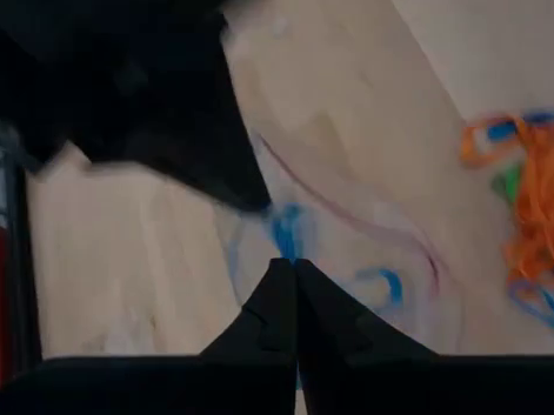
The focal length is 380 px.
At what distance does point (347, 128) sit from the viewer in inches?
12.46

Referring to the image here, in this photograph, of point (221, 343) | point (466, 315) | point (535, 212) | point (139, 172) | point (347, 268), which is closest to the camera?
point (221, 343)

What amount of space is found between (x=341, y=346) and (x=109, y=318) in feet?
1.230

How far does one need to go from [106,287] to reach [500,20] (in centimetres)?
42.2

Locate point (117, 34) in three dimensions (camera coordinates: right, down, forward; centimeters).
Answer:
(-4.9, -5.3, 11.4)

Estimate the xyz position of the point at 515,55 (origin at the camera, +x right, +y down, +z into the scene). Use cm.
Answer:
(17.0, -10.8, 27.5)

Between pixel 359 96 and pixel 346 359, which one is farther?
pixel 359 96

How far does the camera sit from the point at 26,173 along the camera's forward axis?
49.3 centimetres

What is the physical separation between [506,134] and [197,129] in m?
0.225

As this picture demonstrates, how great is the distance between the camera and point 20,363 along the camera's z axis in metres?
0.398

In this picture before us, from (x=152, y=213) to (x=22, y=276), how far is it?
0.641 ft

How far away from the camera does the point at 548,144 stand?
23.4 cm

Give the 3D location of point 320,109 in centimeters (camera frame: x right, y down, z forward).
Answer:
(3.7, -8.4, 33.0)

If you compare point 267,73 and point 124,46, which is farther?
point 267,73

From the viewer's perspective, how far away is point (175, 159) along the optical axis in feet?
0.498

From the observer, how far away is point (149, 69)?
125mm

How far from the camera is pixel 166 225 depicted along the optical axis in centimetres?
37.5

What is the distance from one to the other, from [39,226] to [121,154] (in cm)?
39.2

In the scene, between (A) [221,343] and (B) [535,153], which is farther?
(B) [535,153]

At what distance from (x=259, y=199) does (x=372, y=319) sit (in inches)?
4.21

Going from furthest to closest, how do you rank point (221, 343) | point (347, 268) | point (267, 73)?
point (267, 73)
point (347, 268)
point (221, 343)

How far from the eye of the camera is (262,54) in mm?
369

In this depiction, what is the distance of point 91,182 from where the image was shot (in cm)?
43.5
